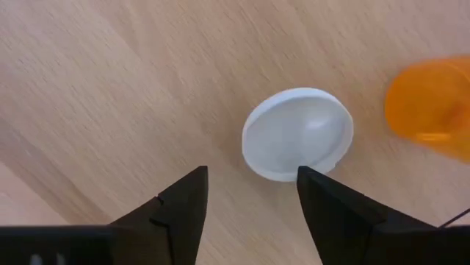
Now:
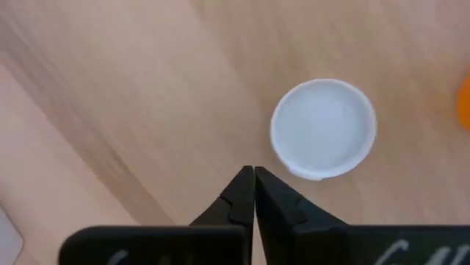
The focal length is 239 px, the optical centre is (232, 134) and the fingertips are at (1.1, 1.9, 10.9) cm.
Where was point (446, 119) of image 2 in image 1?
[378, 127]
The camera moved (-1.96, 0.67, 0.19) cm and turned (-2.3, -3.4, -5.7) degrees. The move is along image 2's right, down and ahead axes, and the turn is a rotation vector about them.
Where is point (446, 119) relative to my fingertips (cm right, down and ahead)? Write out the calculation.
In image 1: (378, 127)
Lens distortion: small
With the camera's turn undone = (378, 127) rotated by (2.3, 3.4, 5.7) degrees = (399, 133)
Disparity in x = 399 - 446 = -47 px
Pixels from centre = 399 - 232 = 167 px
Depth = (focal length × move right - pixels from centre × move ahead) / disparity = (239 × (-1.96) - 167 × 0.19) / (-47) = (-468.44 - 31.73) / (-47) = -500.17 / (-47) = 10.6 cm
Right of the camera = (x - centre x) × depth / focal length = (446 - 232) × 10.6 / 239 = 9.5 cm
Down from the camera = (y - centre y) × depth / focal length = (119 - 134) × 10.6 / 239 = -0.7 cm
From the fingertips = (right, down, depth) - fingertips = (9.5, -0.7, 10.6) - (1.1, 1.9, 10.9) = (8.4, -2.6, -0.3) cm
Would closing now pinch that exact spot? no
